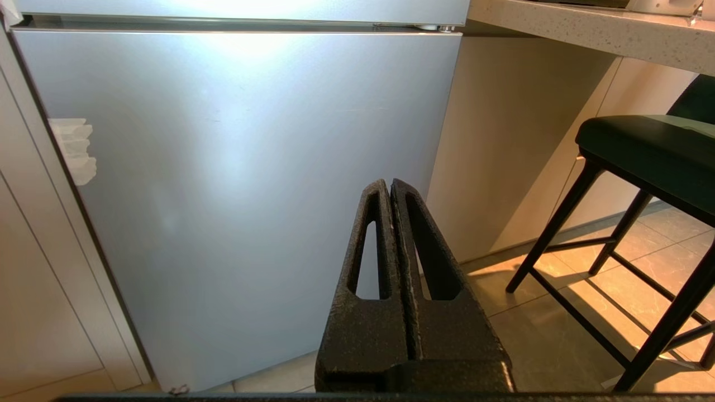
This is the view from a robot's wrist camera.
is the spot at 77,129 nearer to camera compared to the spot at 653,264
Write 1 for yes and 0 for no. -> 1
Find the distance between the closed fridge located at 241,167 and the spot at 653,264. -> The real-world distance between the closed fridge located at 241,167 and the spot at 653,264 is approximately 1726 millimeters.
At what distance from the camera does the closed fridge located at 241,167 appear? -> The estimated depth of the closed fridge located at 241,167 from the camera is 587 millimeters.
camera to the spot at 462,153 distance pls -> Seen from the camera, the spot at 462,153 lies at a depth of 915 millimeters.
What depth does the camera see the spot at 272,82 at? -> The estimated depth of the spot at 272,82 from the camera is 538 millimeters.
